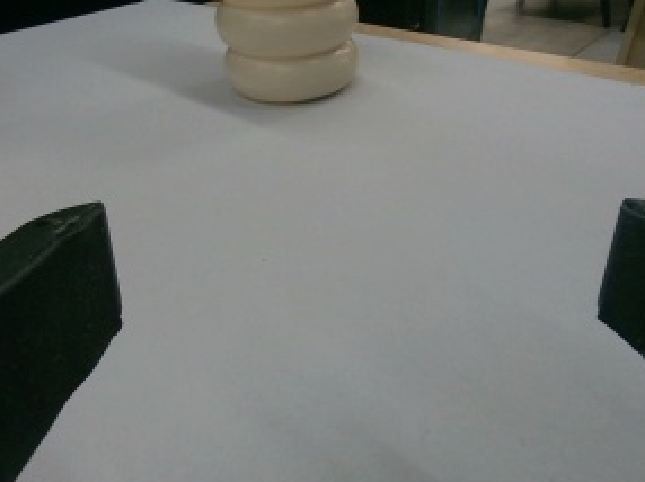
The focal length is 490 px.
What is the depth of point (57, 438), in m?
0.151
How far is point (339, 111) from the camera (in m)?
0.342
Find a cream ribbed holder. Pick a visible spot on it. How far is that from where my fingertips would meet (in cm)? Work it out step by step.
Where the fingertips would meet: at (362, 255), depth ≈ 11.2 cm
Cream ribbed holder: at (287, 14), depth ≈ 31.9 cm
Ahead = object depth − fingertip depth = 31.9 − 11.2 = 20.7 cm
Right of the fingertips ≈ -3.3 cm
Down from the fingertips ≈ -14.5 cm
Distance = √(ahead² + right² + down²) = √(20.7² + (-3.3)² + (-14.5)²) = 25.5 cm
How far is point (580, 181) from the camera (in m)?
0.254
